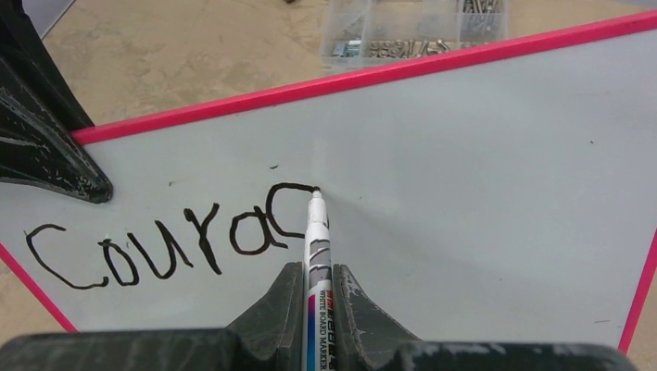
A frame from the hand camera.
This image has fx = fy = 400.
The distance between the lens and the surface at (145, 42) is 570 millimetres.
The distance between the lens and the surface at (262, 111) is 172 millimetres.
The distance between the lens and the surface at (568, 286) is 228 millimetres.
The distance between the lens and the surface at (131, 34) is 582 millimetres.
The distance between the lens and the surface at (338, 165) is 186 millimetres.
The distance between the lens and the surface at (567, 70) is 167 millimetres.
